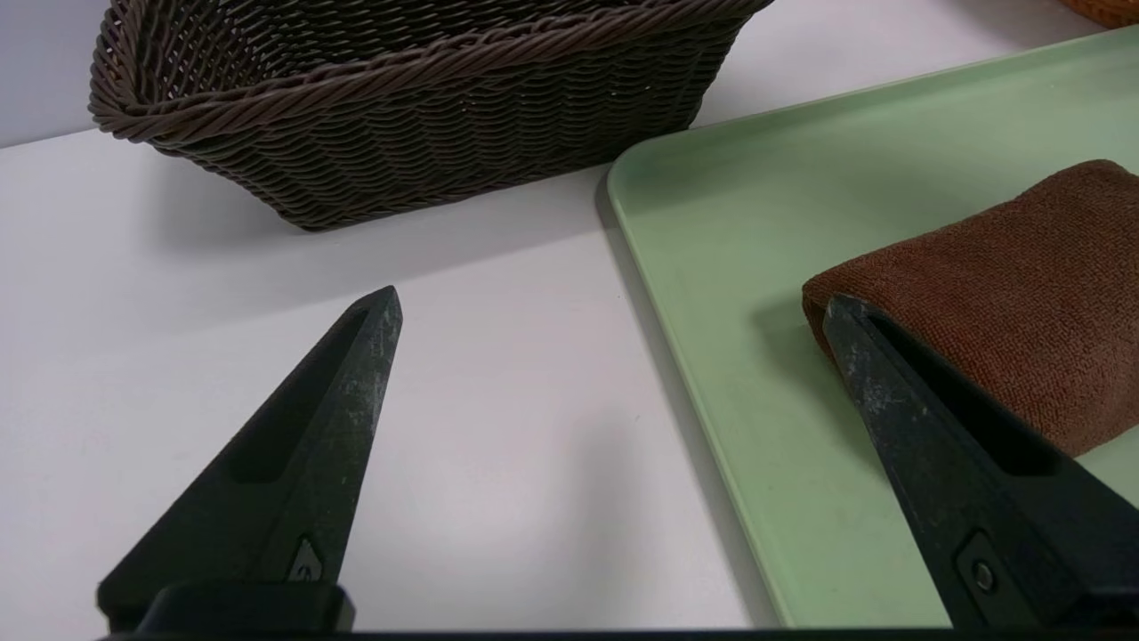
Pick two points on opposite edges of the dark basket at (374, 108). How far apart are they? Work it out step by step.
Physical size ≈ 26.7 cm
Edge pixels: (94, 115), (694, 115)
Size in the image = 694 - 94 = 600 px
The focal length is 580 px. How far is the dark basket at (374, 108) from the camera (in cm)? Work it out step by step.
Distance = focal length × physical size / size in the image = 580 × 26.7 / 600 = 25.8 cm
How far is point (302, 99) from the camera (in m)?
0.22
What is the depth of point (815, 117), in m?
0.32
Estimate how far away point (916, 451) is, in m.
0.09
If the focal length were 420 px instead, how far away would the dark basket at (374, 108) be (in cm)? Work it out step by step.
Distance = focal length × physical size / size in the image = 420 × 26.7 / 600 = 18.7 cm
